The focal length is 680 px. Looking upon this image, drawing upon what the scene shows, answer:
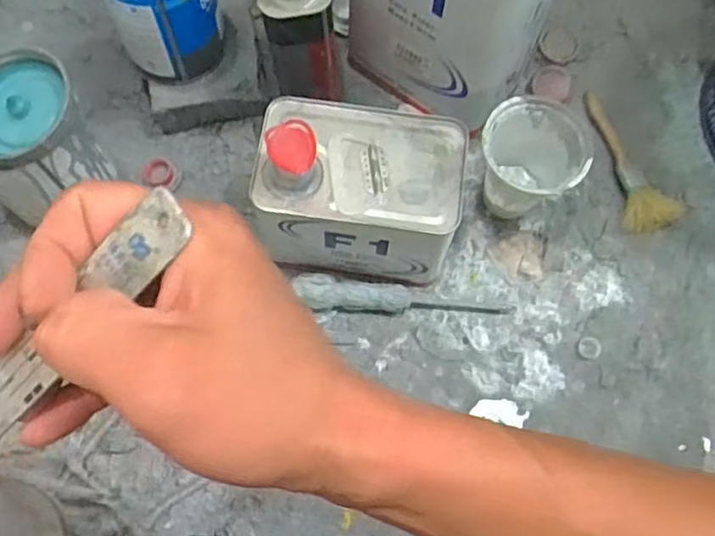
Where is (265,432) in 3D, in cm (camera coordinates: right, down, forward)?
(-2.7, 4.8, 19.7)

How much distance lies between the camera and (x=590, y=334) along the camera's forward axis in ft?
2.092

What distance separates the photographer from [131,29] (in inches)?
23.13

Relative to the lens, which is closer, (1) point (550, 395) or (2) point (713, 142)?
(1) point (550, 395)

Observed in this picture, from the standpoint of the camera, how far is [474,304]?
648 millimetres

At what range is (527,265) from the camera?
2.166ft

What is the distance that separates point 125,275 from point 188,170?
502 mm

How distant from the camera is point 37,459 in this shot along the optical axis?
23.34 inches

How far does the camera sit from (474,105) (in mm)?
644

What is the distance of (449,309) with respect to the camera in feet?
2.122

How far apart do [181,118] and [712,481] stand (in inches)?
23.35

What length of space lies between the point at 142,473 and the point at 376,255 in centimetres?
28.5

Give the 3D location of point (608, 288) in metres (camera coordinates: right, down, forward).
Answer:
(0.239, 0.020, 0.655)

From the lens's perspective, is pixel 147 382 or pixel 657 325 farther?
pixel 657 325

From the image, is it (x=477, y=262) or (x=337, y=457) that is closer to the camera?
(x=337, y=457)

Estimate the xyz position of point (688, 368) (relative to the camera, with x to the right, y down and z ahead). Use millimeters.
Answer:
(304, 92, 633)

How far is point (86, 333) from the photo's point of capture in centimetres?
18.6

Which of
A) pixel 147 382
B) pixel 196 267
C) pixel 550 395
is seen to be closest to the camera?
pixel 147 382

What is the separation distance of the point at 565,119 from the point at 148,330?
50.3cm

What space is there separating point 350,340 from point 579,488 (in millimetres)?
419

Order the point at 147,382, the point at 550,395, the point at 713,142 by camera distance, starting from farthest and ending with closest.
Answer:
the point at 713,142, the point at 550,395, the point at 147,382

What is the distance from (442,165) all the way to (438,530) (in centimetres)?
37.2

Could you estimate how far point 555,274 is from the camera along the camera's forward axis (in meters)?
0.659
